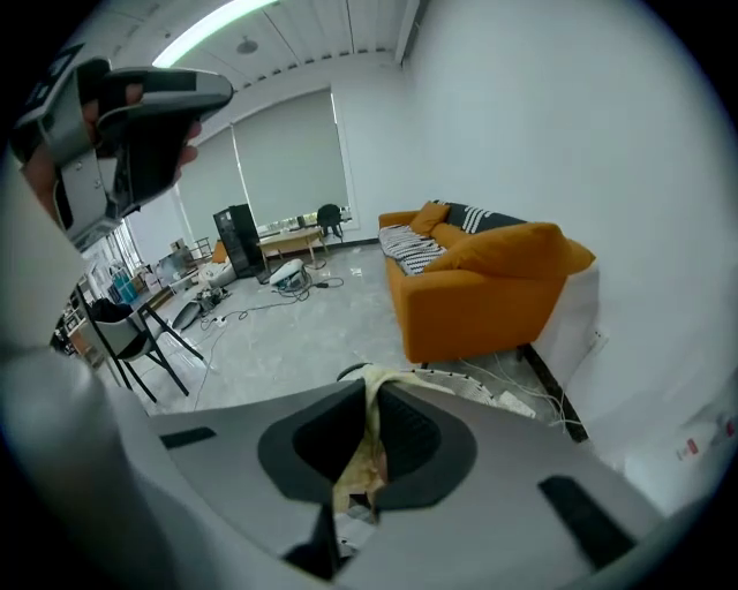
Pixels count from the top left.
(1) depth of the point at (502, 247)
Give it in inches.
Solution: roughly 16.1 in
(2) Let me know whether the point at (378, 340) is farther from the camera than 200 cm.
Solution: no
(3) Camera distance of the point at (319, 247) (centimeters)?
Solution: roughly 295.4 cm
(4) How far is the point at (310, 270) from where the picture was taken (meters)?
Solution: roughly 2.261 m
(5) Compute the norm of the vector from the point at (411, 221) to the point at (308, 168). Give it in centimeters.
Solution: roughly 195.8 cm
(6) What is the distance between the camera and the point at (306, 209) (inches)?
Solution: roughly 109.1 in
